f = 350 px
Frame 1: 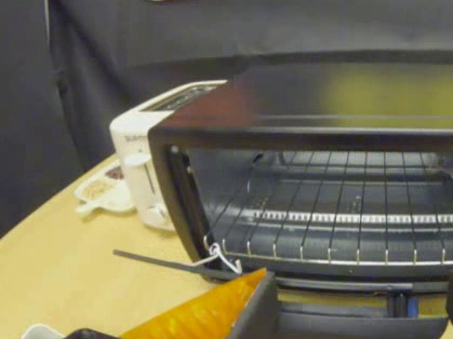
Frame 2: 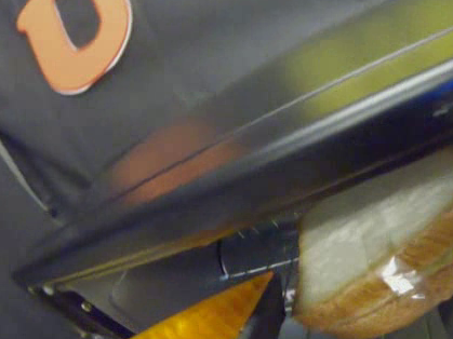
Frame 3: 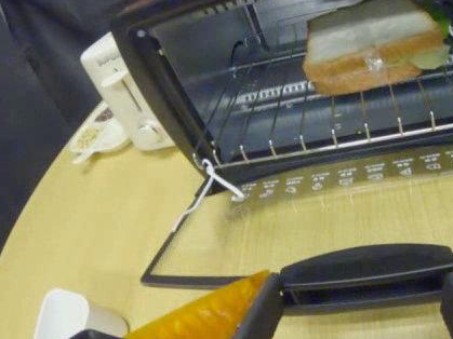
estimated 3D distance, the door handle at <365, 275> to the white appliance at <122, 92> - 329 mm.
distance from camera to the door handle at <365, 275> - 131 mm.
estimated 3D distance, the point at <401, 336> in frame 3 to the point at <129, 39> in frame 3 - 266 mm.
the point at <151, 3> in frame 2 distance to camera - 563 mm.
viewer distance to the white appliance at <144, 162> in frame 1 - 381 mm.
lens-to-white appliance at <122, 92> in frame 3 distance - 372 mm.
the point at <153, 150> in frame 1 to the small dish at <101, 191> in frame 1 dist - 339 mm.
